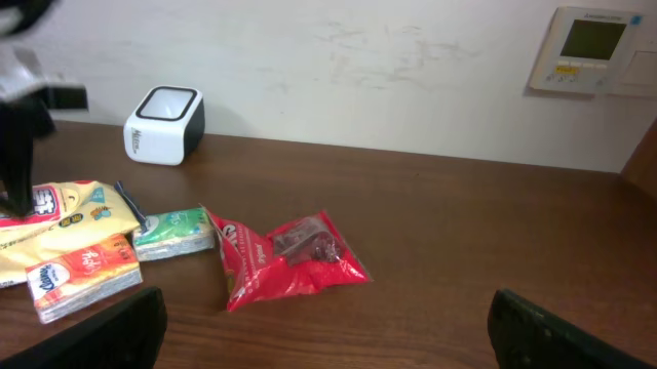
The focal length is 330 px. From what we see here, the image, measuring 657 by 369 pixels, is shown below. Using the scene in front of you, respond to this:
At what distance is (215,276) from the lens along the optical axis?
32.3 cm

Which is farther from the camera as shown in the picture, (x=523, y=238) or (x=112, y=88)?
(x=112, y=88)

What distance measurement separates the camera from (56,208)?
319 millimetres

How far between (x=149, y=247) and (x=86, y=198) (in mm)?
89

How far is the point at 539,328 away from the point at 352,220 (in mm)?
354

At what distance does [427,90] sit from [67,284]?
1.832ft

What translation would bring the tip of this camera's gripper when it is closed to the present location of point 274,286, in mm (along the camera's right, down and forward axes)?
(-43, 53, 188)

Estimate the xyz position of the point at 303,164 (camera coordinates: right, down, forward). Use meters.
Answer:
(-0.037, -0.031, 0.553)

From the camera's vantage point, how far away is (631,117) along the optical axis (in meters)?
0.596

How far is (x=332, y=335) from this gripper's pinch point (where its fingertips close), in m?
0.206

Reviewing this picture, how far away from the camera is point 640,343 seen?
0.986 feet

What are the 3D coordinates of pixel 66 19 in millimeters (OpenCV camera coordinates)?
(-429, -271, 545)

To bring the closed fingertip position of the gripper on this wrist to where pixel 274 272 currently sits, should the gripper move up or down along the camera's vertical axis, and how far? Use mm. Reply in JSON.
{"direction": "down", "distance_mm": 40}

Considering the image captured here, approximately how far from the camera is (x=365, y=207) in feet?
1.495

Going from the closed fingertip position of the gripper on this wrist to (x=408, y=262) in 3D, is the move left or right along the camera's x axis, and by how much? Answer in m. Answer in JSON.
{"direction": "right", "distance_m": 0.091}

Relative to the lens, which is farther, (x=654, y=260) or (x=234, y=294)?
(x=654, y=260)

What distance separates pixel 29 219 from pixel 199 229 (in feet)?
0.502

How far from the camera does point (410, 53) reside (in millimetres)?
556

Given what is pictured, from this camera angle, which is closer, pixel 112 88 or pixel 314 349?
pixel 314 349

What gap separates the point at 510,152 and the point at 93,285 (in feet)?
2.210

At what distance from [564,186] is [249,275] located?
57.1cm

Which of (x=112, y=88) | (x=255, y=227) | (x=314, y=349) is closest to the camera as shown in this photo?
(x=314, y=349)

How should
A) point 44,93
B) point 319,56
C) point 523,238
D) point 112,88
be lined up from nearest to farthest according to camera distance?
point 44,93, point 523,238, point 319,56, point 112,88

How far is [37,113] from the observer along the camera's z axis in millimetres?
258

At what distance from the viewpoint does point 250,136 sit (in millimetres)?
637

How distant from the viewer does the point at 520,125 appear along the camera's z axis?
2.006ft

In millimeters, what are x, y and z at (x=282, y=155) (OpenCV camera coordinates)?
(-74, -49, 577)
